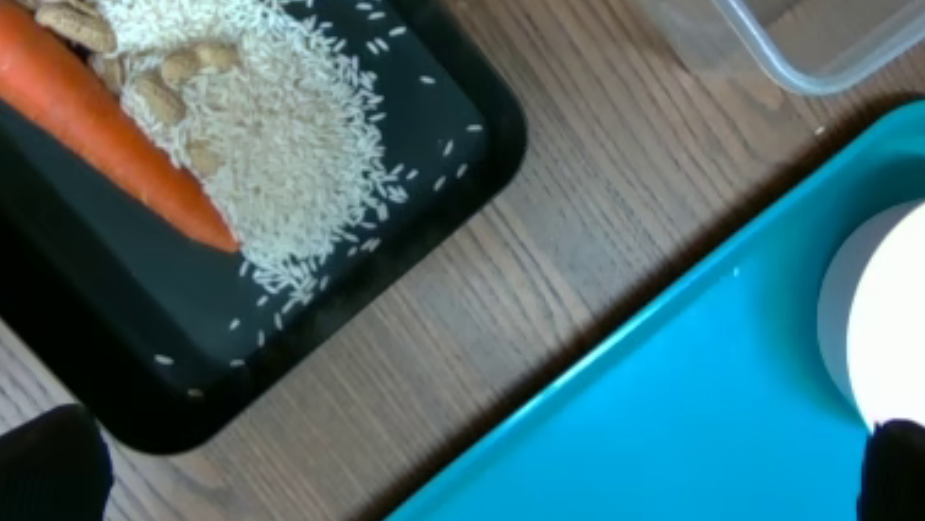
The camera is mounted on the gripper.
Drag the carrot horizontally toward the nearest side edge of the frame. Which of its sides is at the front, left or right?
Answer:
left
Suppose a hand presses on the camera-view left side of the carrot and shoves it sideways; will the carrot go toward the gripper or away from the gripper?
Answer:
toward the gripper
